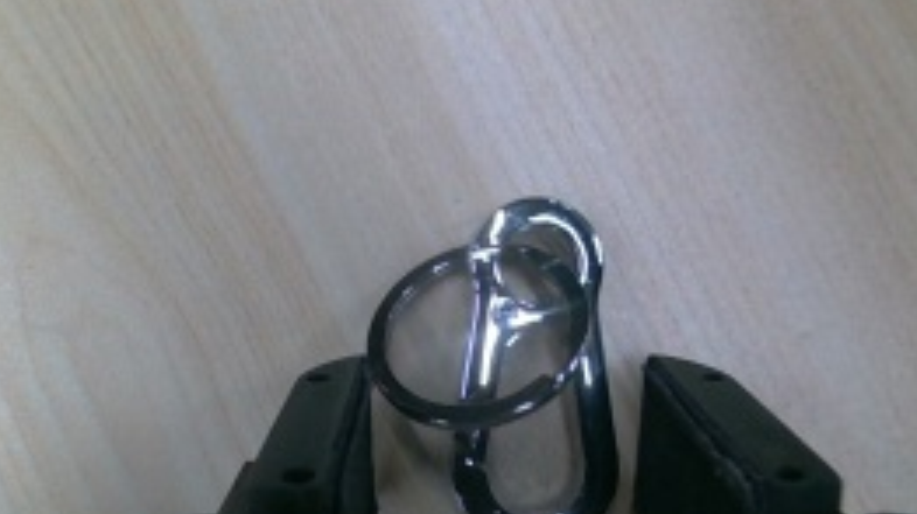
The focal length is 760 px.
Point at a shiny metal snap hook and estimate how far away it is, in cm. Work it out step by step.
Location: (530, 222)
Opposite edges: (448, 253), (612, 493)
Span in the image = √((612 - 448)² + (493 - 253)²) = 291 px
Physical span ≈ 4.1 cm
Distance = focal length × physical span / span in the image = 760 × 4.1 / 291 = 10.7 cm
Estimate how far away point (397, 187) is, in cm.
11.2
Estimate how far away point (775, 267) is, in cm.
10.9
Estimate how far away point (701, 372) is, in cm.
8.8
